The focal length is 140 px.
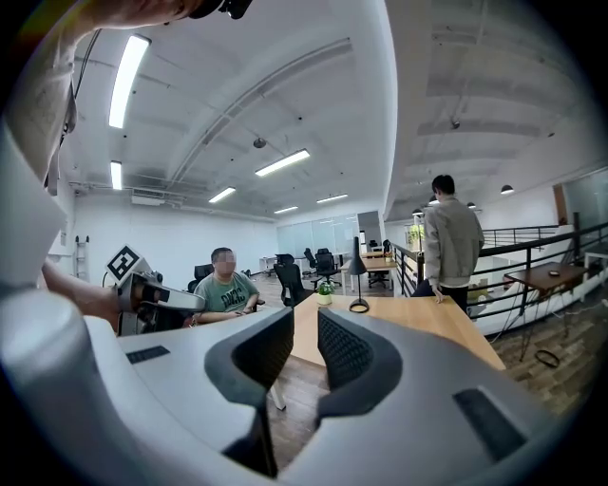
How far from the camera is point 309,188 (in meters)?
5.78

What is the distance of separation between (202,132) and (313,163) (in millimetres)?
2990

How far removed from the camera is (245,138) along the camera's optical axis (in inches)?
102.82

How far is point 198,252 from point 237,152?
3.61 meters

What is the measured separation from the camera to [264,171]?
2.69 m

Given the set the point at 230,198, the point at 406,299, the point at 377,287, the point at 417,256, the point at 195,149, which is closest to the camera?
the point at 406,299

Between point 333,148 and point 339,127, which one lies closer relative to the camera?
point 339,127

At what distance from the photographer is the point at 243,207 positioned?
5857 millimetres

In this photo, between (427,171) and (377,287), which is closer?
(377,287)

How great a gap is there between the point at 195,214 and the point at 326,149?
16.155ft

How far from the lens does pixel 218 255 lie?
1.13 meters

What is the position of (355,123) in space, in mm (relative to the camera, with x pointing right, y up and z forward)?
(1081, 2446, 2430)

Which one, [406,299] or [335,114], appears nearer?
[406,299]

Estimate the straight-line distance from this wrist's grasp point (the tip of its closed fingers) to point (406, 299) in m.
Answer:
1.20

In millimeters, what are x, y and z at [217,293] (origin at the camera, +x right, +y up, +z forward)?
(-727, -452, 1038)

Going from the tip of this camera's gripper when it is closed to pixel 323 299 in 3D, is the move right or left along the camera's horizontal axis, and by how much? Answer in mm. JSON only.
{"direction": "right", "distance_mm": 160}

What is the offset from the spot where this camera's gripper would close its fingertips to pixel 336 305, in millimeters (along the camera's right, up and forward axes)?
(260, -462, 940)

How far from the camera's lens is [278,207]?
6.93 metres

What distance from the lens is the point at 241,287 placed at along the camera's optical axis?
123.0cm

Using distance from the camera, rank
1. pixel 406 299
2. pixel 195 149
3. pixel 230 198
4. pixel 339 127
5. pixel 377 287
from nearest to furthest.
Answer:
pixel 406 299, pixel 195 149, pixel 339 127, pixel 377 287, pixel 230 198

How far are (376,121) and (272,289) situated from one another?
16.470 feet

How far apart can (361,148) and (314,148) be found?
1259 mm

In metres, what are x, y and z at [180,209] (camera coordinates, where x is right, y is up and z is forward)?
(-4.307, 1.057, 4.011)

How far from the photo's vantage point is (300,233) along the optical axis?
260.33 inches

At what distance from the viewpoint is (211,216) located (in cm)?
499.4

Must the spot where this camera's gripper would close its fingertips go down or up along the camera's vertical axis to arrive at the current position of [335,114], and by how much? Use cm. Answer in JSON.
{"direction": "up", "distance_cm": 247.3}

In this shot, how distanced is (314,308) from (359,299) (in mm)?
359
